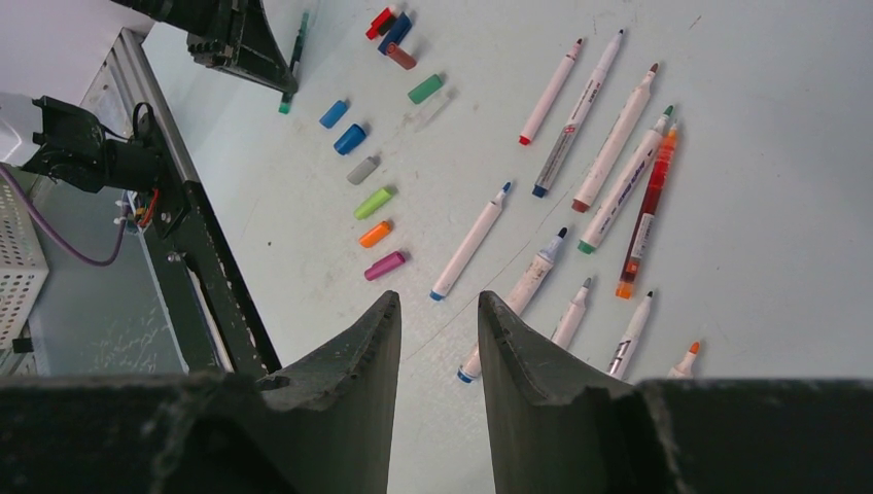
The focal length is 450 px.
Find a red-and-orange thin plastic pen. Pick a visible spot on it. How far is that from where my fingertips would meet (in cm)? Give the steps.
Where the fingertips would meet: pixel (437, 301), depth ≈ 14.9 cm
Red-and-orange thin plastic pen: pixel (668, 144), depth ≈ 29.0 cm
Ahead = object depth - fingertip depth = 29.0 - 14.9 = 14.1 cm
Right of the fingertips ≈ 15.1 cm
Down from the fingertips ≈ -8.6 cm
Distance = √(ahead² + right² + down²) = √(14.1² + 15.1² + (-8.6)²) = 22.4 cm
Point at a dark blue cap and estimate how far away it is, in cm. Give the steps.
Location: (353, 138)
Opposite edges: (337, 152), (361, 128)
Span in pixels = √((361 - 337)² + (152 - 128)²) = 34 px
True span ≈ 3.4 cm
Depth = focal length · true span / span in pixels = 450 · 3.4 / 34 = 45.0 cm
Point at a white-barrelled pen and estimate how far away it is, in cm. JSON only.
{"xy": [571, 318], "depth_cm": 30.8}
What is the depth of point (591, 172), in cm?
31.0
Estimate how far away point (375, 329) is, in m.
0.107
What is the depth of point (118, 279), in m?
0.651
